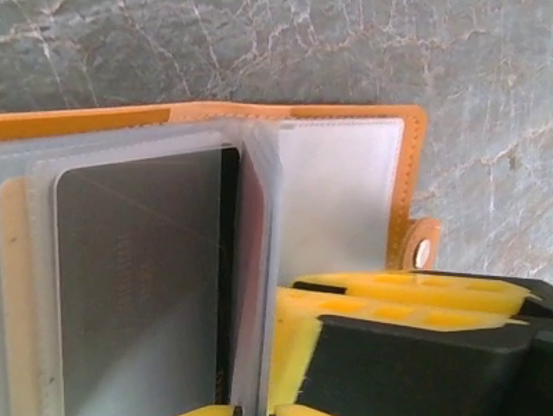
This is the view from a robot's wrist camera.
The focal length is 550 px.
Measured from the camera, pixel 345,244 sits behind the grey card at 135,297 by 2.1 inches.
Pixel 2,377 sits 3.9 inches from the camera.
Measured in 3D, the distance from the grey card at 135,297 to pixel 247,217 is 1.3 inches.
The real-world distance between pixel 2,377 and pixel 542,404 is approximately 3.8 inches.
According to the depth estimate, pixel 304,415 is 3.3 inches from the camera.
